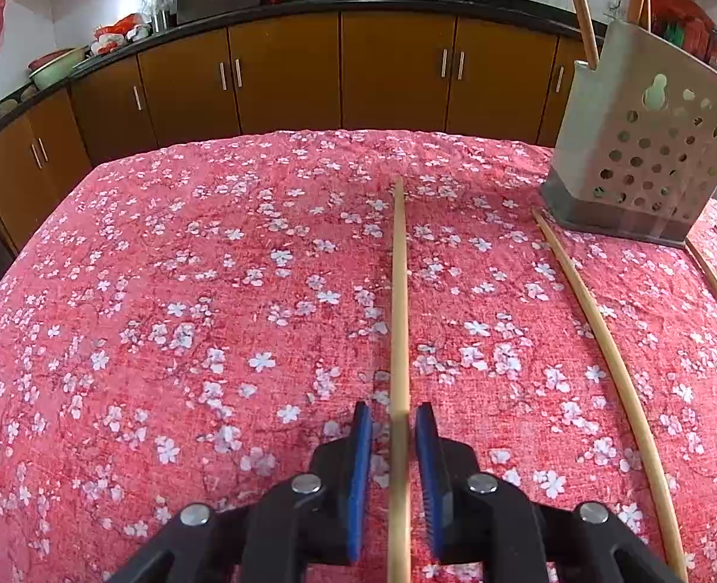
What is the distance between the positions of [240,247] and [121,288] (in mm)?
76

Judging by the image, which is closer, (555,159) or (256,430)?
(256,430)

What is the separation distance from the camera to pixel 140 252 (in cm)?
20.3

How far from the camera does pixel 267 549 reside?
0.05m

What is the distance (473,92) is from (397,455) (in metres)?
1.31

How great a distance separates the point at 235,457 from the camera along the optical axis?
0.12 meters

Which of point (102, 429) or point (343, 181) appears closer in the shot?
point (102, 429)

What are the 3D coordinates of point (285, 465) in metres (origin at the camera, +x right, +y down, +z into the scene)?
(-0.026, 0.059, 0.114)

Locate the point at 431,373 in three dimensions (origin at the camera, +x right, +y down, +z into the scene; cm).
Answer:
(2.8, 3.2, 13.9)

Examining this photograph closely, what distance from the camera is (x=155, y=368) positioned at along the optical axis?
0.14 metres

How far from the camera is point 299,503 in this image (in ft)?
0.22

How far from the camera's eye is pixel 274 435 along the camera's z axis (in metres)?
0.12

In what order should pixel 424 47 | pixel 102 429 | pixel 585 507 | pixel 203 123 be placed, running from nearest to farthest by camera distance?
1. pixel 585 507
2. pixel 102 429
3. pixel 424 47
4. pixel 203 123

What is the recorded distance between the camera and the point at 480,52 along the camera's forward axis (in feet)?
3.27

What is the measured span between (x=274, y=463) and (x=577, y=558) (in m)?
0.10

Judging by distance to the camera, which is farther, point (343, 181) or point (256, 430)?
point (343, 181)

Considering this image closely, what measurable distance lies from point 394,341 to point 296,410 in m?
0.05

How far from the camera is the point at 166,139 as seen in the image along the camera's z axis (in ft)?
3.99

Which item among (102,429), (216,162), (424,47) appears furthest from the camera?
(424,47)

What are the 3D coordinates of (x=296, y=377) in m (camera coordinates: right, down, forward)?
(-0.025, 0.033, 0.139)

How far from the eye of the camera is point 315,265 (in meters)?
0.18

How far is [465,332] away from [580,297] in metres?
0.07

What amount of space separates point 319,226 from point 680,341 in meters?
0.22
